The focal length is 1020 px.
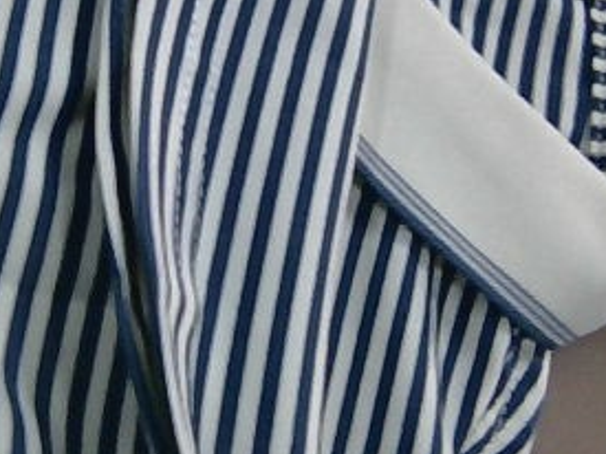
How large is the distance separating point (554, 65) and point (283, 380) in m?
0.106

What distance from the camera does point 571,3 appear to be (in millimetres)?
245

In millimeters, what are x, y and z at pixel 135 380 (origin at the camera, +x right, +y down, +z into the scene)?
(-28, 26, 172)

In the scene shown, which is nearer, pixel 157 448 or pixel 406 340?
pixel 157 448

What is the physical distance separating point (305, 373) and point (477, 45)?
0.095 metres

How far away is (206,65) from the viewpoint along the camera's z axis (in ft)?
0.632

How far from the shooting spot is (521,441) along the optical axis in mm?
219

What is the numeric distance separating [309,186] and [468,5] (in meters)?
0.073

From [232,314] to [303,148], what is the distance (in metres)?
0.035

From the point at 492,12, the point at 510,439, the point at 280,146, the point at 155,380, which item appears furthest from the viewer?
the point at 492,12

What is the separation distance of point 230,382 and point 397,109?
7.2 centimetres

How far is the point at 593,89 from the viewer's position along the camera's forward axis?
0.783ft

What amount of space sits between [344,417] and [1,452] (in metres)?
0.071

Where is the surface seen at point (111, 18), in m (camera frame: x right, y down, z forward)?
(-0.035, -0.039, 0.185)

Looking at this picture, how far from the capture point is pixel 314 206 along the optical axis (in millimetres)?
193

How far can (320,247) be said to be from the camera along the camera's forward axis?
19.1cm

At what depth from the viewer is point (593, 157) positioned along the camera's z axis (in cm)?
23.6

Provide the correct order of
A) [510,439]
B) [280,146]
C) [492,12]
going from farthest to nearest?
1. [492,12]
2. [510,439]
3. [280,146]

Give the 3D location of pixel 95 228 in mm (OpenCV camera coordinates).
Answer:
(-37, 0, 178)

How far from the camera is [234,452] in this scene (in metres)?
0.175

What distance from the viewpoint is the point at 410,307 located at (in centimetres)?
20.9

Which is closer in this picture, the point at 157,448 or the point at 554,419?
the point at 157,448

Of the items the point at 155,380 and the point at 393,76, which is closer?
the point at 155,380
